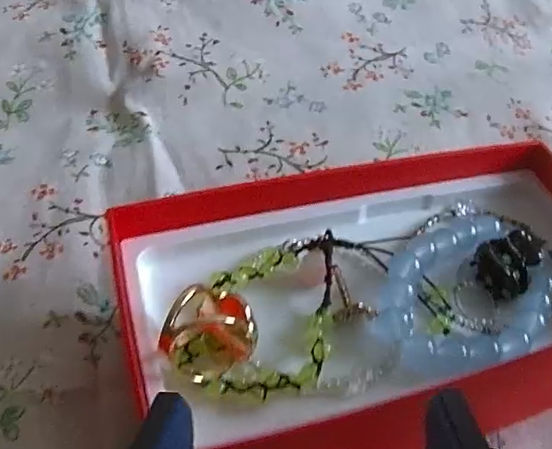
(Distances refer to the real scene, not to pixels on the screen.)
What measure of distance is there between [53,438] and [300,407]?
8.8 cm

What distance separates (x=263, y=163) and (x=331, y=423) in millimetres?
166

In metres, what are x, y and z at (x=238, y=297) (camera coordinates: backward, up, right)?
(-0.179, -0.023, -0.012)

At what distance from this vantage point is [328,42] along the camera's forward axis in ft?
1.152

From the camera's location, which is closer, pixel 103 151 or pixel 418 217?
pixel 418 217

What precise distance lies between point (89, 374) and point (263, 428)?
0.080 metres

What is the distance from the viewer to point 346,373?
0.170 m

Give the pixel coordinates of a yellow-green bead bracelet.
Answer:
[259,389]

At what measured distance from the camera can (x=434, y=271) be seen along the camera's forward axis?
0.652ft

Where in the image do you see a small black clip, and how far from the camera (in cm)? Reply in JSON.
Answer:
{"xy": [502, 268], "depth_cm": 19.2}

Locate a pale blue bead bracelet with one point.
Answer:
(440, 346)

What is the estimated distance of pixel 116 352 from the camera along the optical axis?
0.689ft

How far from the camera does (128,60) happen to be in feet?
1.057

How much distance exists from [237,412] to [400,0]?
12.67 inches

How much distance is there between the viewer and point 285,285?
0.190 metres

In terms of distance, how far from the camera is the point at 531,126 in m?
0.311

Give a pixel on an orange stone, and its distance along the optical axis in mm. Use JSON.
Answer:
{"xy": [208, 334], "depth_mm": 170}

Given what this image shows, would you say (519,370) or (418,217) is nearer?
(519,370)

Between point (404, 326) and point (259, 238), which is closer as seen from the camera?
point (404, 326)

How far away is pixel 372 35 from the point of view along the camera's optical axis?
0.359 m

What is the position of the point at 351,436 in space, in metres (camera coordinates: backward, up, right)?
(-0.148, -0.057, 0.020)
